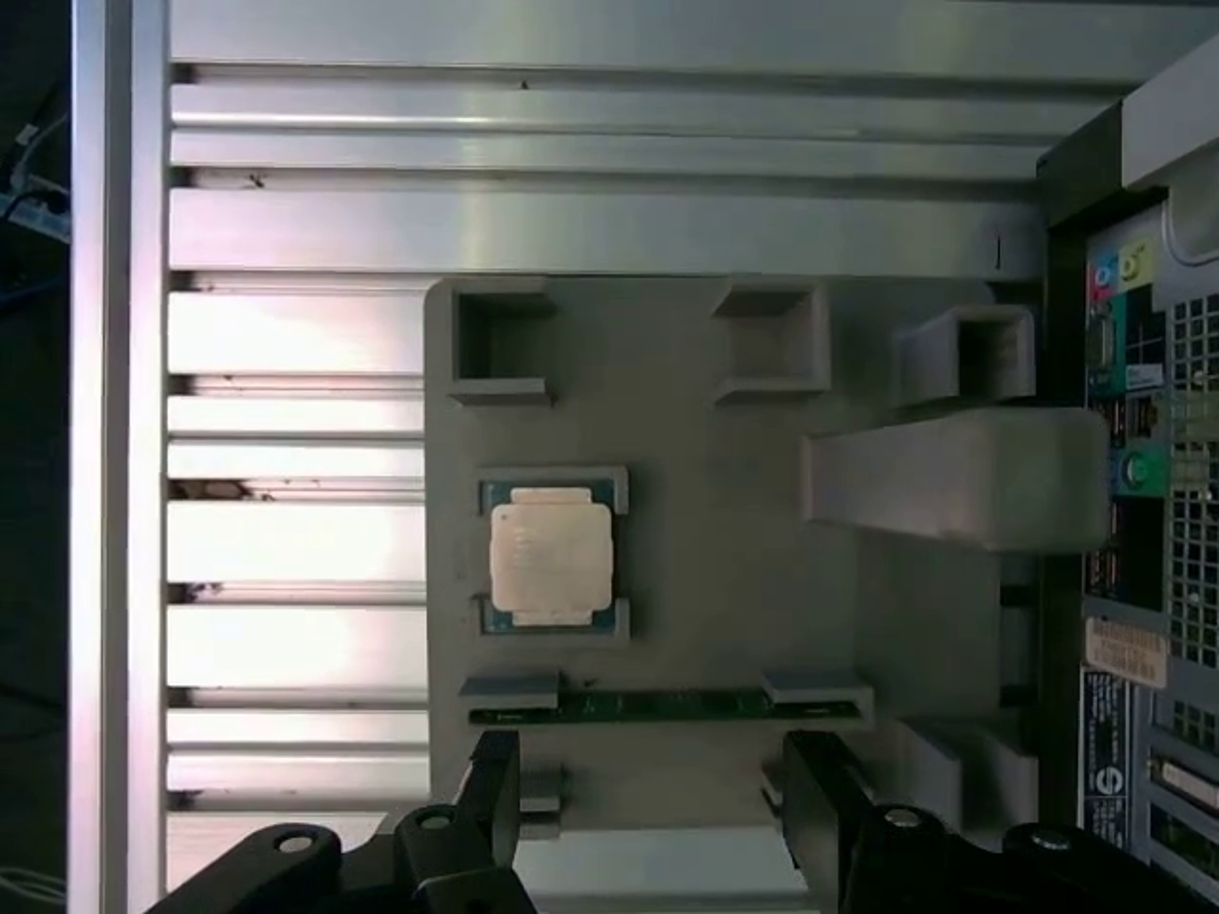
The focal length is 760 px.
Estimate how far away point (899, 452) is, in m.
0.189
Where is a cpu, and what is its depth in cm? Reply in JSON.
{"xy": [555, 556], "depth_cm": 26.7}
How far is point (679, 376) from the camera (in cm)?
28.2
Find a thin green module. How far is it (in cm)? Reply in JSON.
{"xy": [667, 707], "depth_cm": 27.1}
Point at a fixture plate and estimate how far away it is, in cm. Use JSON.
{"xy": [705, 459], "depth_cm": 28.2}
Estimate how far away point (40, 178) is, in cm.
106.5
